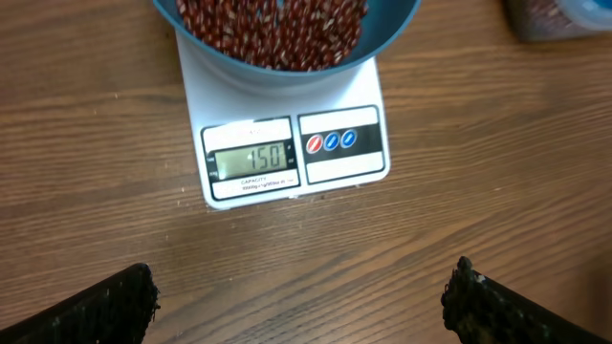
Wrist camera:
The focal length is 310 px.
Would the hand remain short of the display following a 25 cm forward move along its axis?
No

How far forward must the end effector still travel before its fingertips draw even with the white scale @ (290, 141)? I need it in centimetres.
15.7 cm

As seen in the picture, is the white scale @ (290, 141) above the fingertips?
Yes

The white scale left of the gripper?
Yes

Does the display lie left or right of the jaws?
Left

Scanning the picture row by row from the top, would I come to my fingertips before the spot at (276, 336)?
Yes

